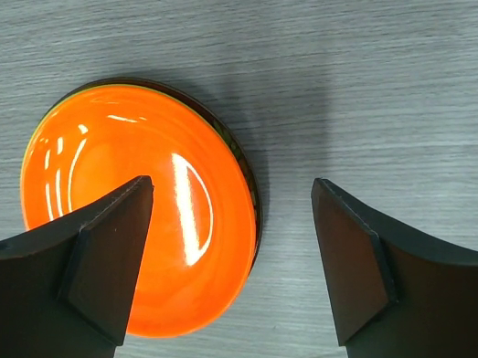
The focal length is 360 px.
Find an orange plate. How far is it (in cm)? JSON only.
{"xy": [111, 134], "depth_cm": 20.9}
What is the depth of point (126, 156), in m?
0.215
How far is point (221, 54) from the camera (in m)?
0.204
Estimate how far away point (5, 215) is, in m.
0.265
